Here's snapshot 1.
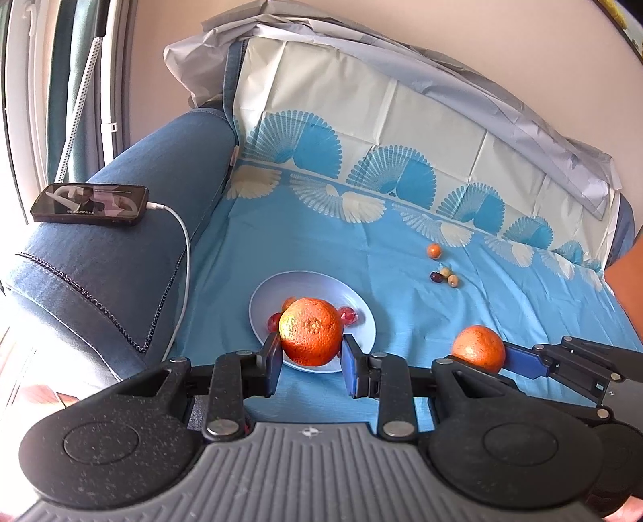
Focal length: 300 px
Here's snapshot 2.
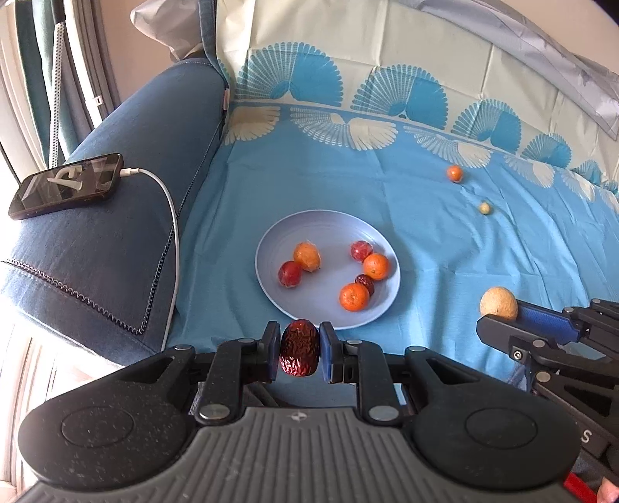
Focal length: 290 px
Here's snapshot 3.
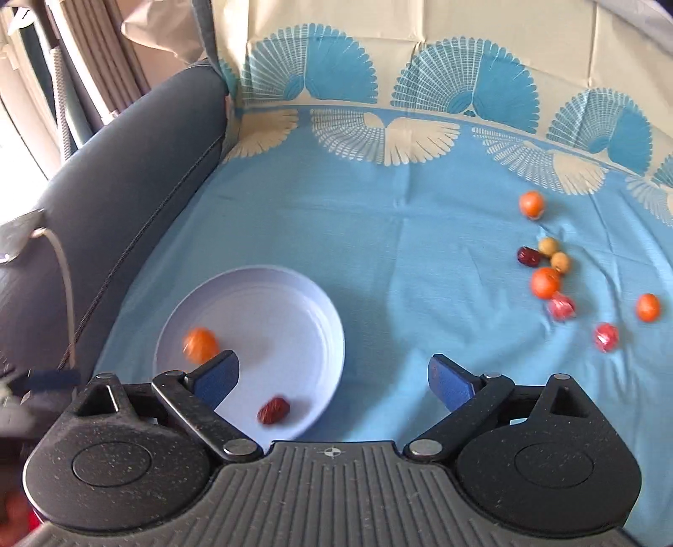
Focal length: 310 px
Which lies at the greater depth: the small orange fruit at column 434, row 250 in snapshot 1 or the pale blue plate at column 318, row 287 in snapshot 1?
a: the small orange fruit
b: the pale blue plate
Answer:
a
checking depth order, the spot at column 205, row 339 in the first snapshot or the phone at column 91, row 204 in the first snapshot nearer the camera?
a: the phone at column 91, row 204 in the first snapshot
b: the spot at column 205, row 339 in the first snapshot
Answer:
a
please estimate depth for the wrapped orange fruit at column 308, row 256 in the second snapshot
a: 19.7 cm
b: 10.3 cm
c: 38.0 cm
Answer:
c
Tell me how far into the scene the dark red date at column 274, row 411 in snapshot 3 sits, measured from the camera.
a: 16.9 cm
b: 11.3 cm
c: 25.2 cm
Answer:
c
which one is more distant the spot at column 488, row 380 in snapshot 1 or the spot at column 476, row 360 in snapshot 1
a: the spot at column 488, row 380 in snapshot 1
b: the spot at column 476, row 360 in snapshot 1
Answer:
b
